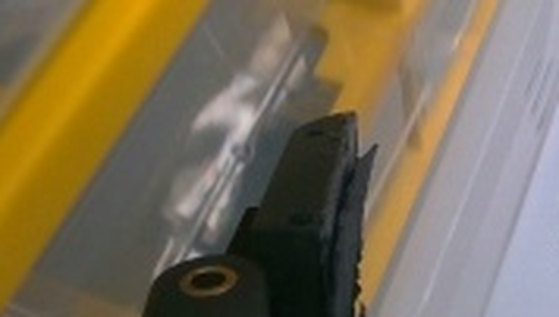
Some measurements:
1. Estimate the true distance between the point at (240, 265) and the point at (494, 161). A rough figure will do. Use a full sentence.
The point at (494, 161) lies at a distance from the point at (240, 265) of about 10 in.
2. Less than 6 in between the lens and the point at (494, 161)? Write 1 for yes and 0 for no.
0
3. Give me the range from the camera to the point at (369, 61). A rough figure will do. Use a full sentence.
The photo places the point at (369, 61) at a depth of 8 in.
